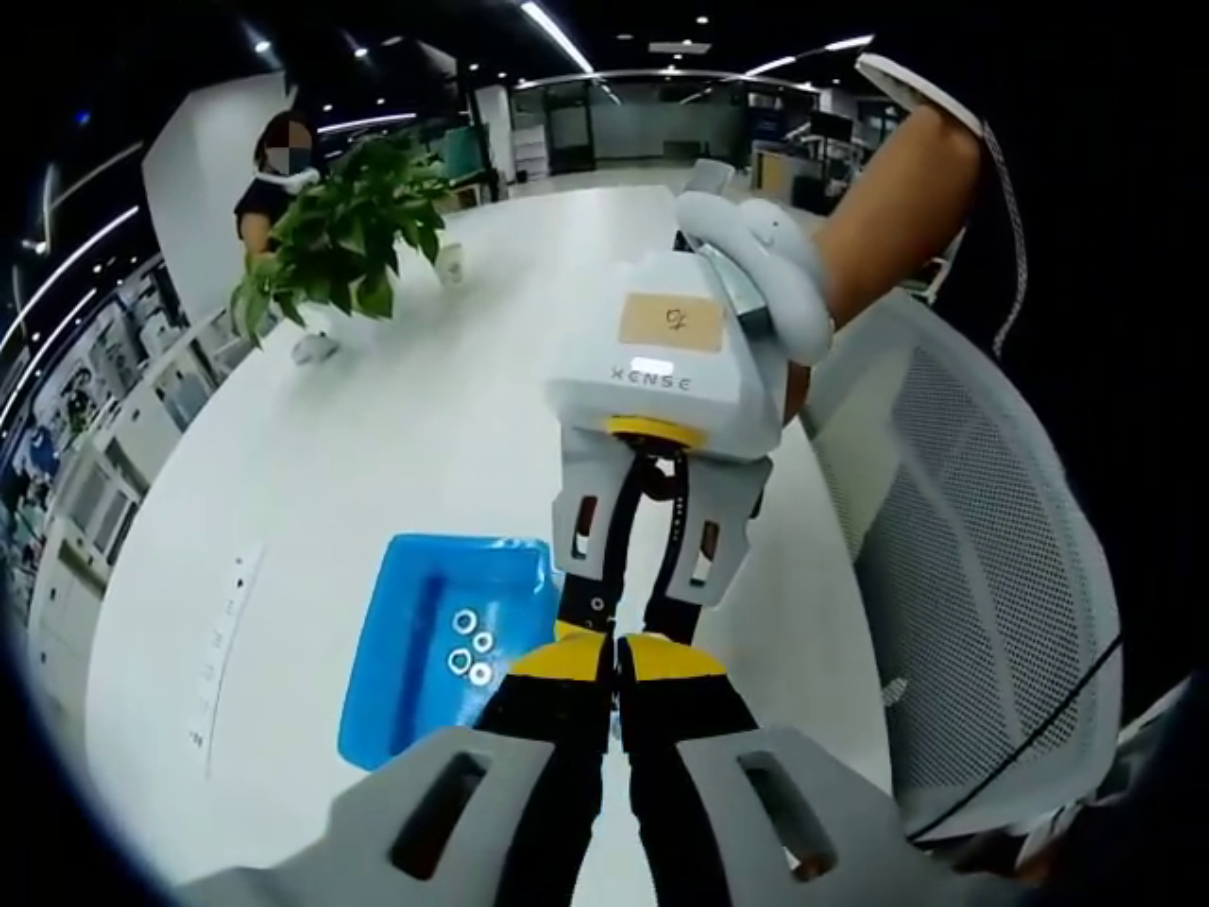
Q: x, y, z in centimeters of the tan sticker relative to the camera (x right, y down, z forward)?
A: (1.1, -3.2, 9.1)
